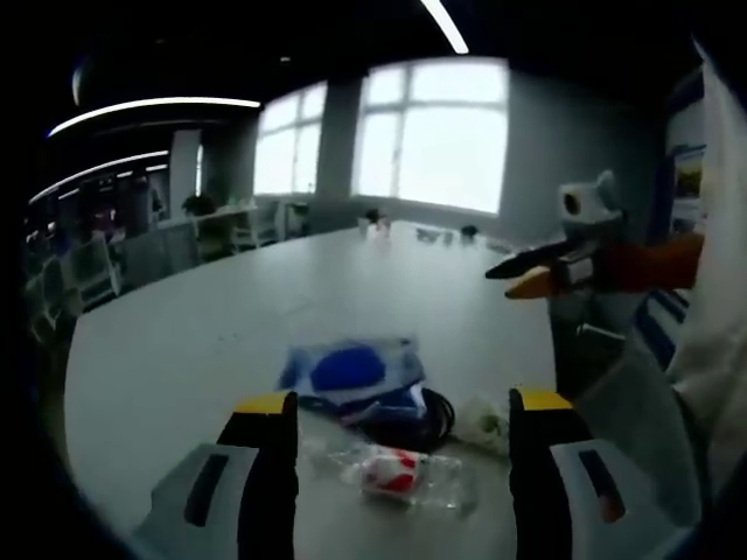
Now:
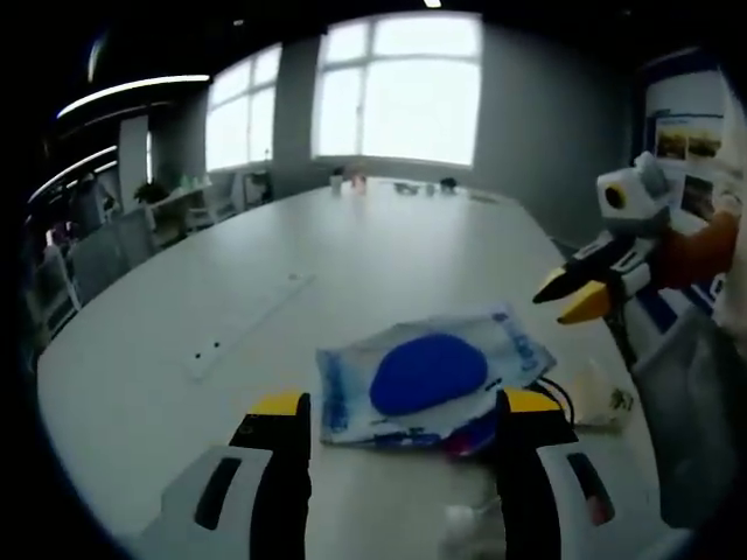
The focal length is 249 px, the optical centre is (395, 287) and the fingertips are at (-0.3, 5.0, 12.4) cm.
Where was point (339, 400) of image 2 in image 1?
[292, 375]
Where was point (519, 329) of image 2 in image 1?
[413, 352]
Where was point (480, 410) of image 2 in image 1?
[363, 395]
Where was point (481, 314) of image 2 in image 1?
[396, 339]
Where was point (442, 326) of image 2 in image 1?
[369, 342]
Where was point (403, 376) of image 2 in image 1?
[333, 369]
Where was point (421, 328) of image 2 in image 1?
[358, 342]
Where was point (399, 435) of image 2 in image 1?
[314, 399]
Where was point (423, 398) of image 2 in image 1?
[336, 382]
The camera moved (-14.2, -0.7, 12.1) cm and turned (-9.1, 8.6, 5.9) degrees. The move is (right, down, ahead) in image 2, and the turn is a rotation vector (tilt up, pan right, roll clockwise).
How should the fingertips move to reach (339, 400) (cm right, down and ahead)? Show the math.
Match in image 1: (292, 375)
Lens distortion: too large to triangulate
Depth ≈ 21.0 cm
Right of the camera ≈ -5.2 cm
Down from the camera ≈ 10.5 cm
From the fingertips = (right, down, depth) - fingertips = (-5.2, 10.5, 21.0) - (-0.3, 5.0, 12.4) = (-4.9, 5.5, 8.6) cm
Between the fingers? no
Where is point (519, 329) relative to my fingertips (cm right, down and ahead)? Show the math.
Match in image 1: (413, 352)
Lens distortion: too large to triangulate
Depth ≈ 22.3 cm
Right of the camera ≈ 12.3 cm
Down from the camera ≈ 4.2 cm
From the fingertips = (right, down, depth) - fingertips = (12.3, 4.2, 22.3) - (-0.3, 5.0, 12.4) = (12.6, -0.8, 9.9) cm
Between the fingers? no
